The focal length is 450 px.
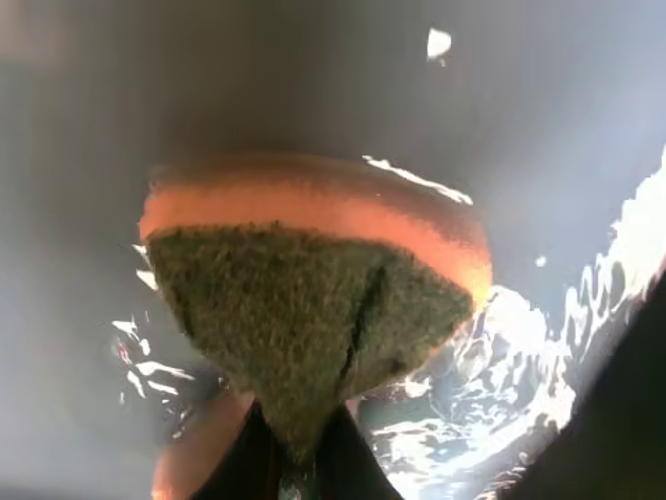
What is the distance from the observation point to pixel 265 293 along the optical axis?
0.068m

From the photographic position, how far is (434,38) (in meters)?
0.066

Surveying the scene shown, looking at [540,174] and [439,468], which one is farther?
[439,468]

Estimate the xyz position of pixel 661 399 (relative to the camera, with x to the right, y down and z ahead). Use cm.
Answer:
(5.9, 2.7, 8.6)

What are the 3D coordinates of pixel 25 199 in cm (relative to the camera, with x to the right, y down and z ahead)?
(-5.5, -0.9, 7.6)

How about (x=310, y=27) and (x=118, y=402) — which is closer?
(x=310, y=27)

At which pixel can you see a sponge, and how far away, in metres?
(310, 299), 0.067 metres

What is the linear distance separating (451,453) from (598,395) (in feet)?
0.110

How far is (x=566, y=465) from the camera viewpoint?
101 millimetres

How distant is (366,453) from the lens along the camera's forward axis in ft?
0.219

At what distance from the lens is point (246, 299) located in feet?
0.225

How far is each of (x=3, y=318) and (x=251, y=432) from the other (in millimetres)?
60

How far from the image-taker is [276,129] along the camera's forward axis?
68mm

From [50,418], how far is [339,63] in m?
0.103

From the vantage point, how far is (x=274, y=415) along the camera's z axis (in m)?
0.070

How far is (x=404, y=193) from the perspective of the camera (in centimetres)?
7.3

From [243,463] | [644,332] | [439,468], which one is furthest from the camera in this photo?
[439,468]

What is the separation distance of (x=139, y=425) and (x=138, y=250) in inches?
1.92
